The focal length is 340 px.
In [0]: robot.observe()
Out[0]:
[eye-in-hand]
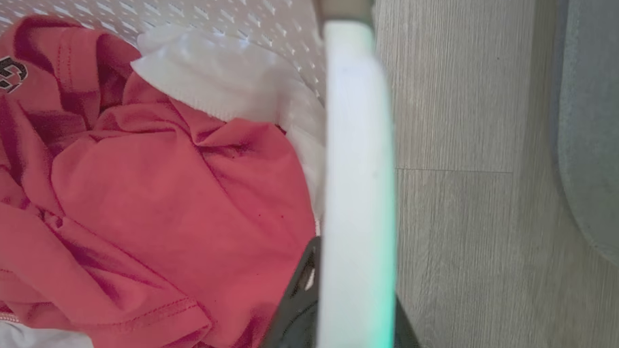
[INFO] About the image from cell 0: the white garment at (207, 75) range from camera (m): 0.17
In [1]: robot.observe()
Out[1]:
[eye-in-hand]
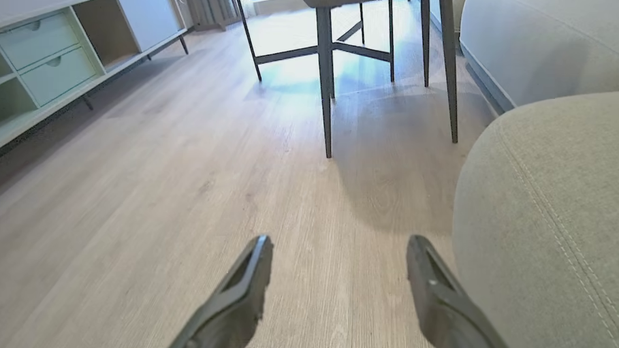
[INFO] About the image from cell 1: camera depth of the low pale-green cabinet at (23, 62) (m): 1.47
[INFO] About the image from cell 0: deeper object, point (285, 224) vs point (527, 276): point (527, 276)
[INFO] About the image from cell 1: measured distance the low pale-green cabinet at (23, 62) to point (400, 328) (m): 1.78
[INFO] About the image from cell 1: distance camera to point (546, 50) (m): 0.72
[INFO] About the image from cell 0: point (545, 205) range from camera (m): 0.34
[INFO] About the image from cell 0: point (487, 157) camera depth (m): 0.35
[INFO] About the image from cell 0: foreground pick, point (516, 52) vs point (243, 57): point (243, 57)
